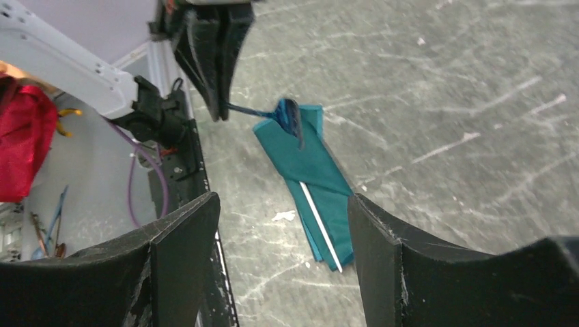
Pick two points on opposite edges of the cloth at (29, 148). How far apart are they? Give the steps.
Actual size ≈ 22.9 cm
Edges: (29, 85), (29, 193)
Size in pixels = 193 - 85 = 108 px
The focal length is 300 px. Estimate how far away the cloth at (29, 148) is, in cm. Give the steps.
Depth = focal length × actual size / size in pixels = 300 × 22.9 / 108 = 63.6 cm
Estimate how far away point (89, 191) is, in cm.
64.4
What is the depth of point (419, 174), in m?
0.423
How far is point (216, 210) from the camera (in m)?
0.143
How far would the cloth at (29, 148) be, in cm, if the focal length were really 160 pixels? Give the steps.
Depth = focal length × actual size / size in pixels = 160 × 22.9 / 108 = 33.9 cm
